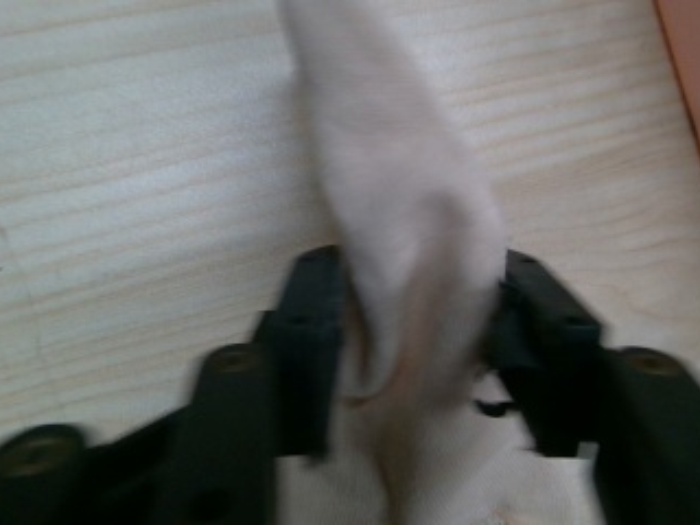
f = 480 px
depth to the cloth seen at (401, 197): 4 inches
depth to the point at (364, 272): 4 inches
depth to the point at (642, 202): 5 inches
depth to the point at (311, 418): 3 inches
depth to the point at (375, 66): 4 inches
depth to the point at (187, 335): 5 inches
